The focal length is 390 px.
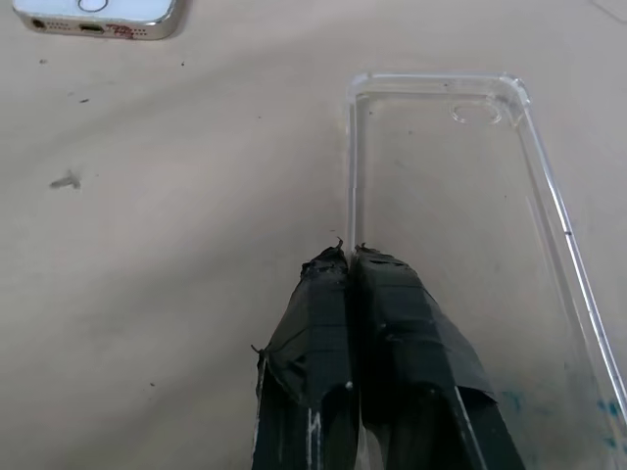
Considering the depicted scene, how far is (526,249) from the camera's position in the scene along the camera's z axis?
0.346ft

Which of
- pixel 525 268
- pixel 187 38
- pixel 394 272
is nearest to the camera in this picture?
pixel 394 272

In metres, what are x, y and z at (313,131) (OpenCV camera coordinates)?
(0.002, -0.032, 0.121)

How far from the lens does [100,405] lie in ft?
0.284

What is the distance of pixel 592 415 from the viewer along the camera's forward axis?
8.9 cm

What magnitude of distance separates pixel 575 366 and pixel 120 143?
13.9 cm

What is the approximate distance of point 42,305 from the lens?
0.096 meters

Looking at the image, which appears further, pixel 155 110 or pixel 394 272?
pixel 155 110

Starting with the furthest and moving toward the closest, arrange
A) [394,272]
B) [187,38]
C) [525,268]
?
1. [187,38]
2. [525,268]
3. [394,272]

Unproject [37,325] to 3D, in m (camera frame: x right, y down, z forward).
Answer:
(-0.067, 0.022, 0.094)

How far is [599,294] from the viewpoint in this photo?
0.329 ft

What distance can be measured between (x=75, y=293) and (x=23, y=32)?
0.339 feet

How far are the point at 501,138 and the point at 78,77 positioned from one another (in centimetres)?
14.0

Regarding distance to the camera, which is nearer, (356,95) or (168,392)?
(168,392)

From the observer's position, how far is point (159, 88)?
128 millimetres

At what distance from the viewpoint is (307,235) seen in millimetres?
106

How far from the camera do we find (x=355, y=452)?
0.061 metres

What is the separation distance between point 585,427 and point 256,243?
0.295 feet

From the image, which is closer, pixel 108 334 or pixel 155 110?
pixel 108 334

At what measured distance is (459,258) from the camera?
104 millimetres

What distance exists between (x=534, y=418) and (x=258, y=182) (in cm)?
9.2

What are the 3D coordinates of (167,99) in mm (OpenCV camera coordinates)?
(-46, -44, 126)

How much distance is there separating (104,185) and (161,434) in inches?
2.75
